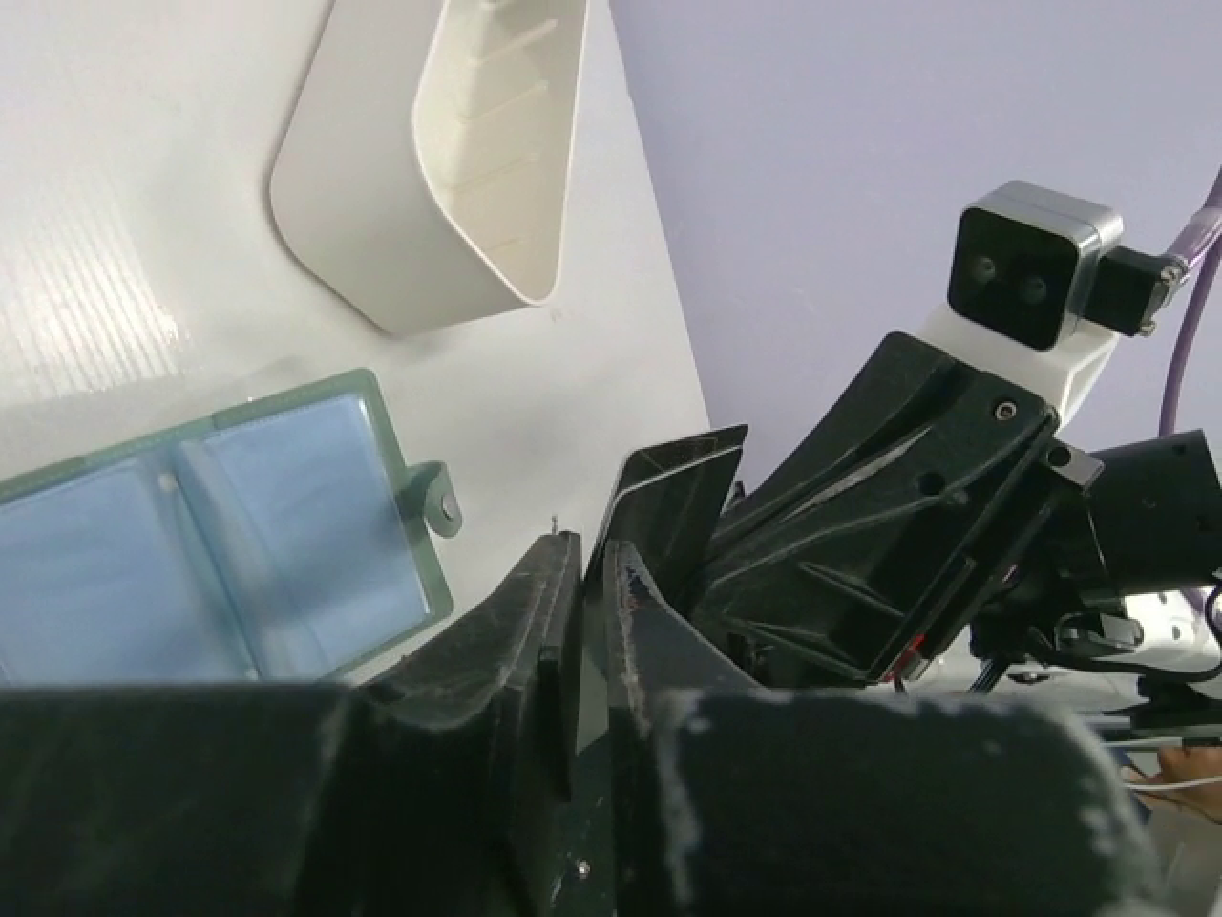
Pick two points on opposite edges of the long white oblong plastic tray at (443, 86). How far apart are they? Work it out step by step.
Real size ≈ 13.0 cm
Opposite edges: (284, 145), (568, 175)
Size in pixels = √((568 - 284)² + (175 - 145)²) = 286 px
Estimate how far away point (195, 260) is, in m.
0.260
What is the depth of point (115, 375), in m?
0.229
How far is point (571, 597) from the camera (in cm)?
10.9
